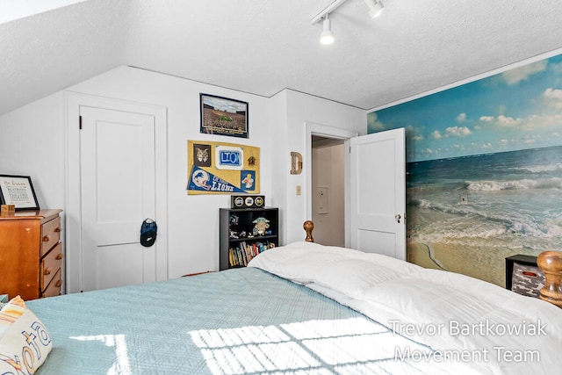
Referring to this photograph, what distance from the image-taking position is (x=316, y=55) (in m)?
2.52

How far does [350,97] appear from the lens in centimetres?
360

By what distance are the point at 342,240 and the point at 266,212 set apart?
7.67 feet

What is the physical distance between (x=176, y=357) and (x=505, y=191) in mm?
3166

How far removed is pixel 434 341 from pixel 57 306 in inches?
63.7

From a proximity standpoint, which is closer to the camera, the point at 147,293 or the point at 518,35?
the point at 147,293

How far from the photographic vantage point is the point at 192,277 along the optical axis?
1.82 meters

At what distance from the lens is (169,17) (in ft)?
6.32

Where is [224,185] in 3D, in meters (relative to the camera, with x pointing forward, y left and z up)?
(3.24, 0.64, 0.02)

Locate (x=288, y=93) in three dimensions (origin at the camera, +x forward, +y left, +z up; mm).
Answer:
(3330, -87, 1091)

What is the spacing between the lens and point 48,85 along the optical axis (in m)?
2.20

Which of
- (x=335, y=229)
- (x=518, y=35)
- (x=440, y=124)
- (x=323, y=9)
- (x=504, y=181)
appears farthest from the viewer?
(x=335, y=229)

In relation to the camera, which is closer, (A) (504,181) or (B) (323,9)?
(B) (323,9)

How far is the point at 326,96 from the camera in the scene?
11.7 ft

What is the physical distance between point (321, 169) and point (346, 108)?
1434 mm

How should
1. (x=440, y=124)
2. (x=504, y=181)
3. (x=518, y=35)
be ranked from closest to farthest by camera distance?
(x=518, y=35), (x=504, y=181), (x=440, y=124)

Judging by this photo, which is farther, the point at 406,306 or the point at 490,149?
the point at 490,149

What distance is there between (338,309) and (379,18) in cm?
191

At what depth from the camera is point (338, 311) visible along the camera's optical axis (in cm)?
129

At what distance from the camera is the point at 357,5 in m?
1.86

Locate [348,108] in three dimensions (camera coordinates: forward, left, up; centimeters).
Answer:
(391, -92, 108)

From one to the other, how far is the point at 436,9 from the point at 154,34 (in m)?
2.00

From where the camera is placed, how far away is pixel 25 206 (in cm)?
212
